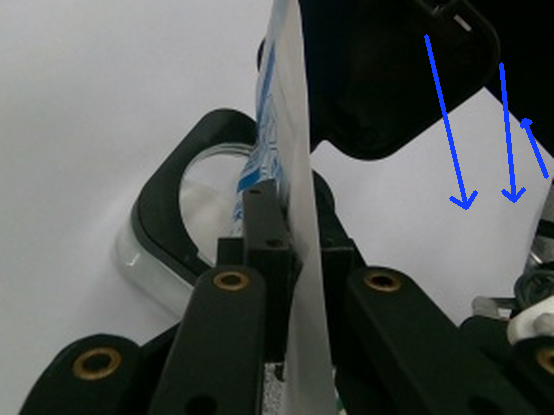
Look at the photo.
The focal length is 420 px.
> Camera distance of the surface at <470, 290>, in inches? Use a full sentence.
Relative to the camera, the surface at <470, 290> sits at a depth of 13.4 inches.
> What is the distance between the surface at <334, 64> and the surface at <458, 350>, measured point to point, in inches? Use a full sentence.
The direct distance between the surface at <334, 64> and the surface at <458, 350> works out to 5.3 inches.
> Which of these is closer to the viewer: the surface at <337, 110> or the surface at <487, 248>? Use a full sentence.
Checking the surface at <337, 110> against the surface at <487, 248>, the one with less depth is the surface at <337, 110>.
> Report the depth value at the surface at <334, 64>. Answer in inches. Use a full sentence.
From the lens, the surface at <334, 64> is about 6.7 inches away.
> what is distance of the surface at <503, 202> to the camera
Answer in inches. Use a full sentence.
The surface at <503, 202> appears at a camera distance of 15.5 inches.
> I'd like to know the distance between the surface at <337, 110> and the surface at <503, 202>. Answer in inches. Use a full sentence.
Measured in 3D, the distance from the surface at <337, 110> to the surface at <503, 202> is 11.0 inches.
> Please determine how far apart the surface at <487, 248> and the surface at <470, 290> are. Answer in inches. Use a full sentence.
The distance of the surface at <487, 248> from the surface at <470, 290> is about 1.9 inches.
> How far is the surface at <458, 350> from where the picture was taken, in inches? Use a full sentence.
From the lens, the surface at <458, 350> is about 2.4 inches away.
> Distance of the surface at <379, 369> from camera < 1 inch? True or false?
False.
